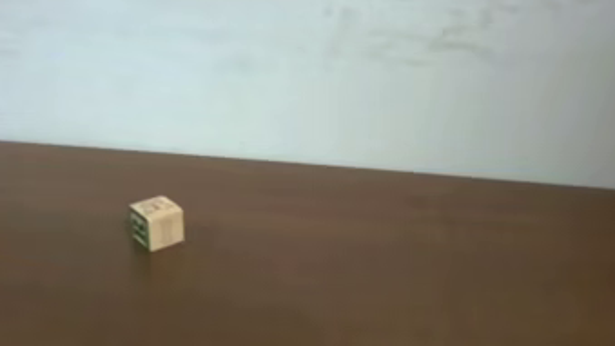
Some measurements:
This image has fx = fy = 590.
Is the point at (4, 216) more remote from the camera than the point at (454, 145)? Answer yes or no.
no
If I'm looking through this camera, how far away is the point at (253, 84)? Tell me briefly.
I'd say 60.9 cm.
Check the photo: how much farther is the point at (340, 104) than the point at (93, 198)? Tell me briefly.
by 8.2 cm
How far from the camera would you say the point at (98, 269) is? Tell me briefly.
I'd estimate 43.1 cm.
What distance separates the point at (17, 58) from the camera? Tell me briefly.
Approximately 61.0 cm.
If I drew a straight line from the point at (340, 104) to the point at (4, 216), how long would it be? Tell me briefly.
Around 33.3 cm.
